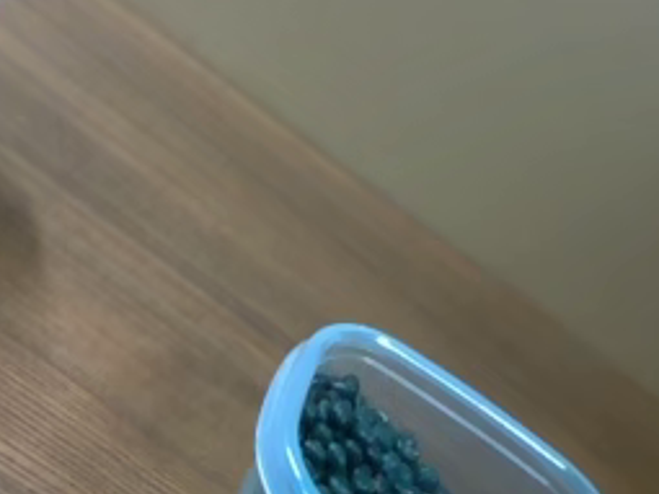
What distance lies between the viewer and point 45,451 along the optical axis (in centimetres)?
30.8

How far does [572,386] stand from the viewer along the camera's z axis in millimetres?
590

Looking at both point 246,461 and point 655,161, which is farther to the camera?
point 655,161

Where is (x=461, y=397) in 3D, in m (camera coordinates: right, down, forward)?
(0.055, 0.061, 0.350)

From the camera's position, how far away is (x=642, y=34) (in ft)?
1.83

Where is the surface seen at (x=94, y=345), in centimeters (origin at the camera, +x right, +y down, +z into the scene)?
(-9.6, 3.9, 35.8)

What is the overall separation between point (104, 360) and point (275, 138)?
0.921 ft

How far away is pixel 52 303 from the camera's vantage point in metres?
0.36

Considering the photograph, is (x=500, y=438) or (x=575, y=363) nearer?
(x=500, y=438)

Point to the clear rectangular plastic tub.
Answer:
(450,469)

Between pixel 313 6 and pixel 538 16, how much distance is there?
0.525 ft

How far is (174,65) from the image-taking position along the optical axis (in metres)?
0.59

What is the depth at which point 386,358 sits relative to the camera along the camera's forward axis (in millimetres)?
341

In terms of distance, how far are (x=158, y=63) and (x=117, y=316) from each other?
25.7 centimetres

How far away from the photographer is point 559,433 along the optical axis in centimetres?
52.8

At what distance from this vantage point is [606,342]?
2.188 feet

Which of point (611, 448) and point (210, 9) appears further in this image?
point (210, 9)

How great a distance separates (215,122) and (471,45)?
18.8 centimetres
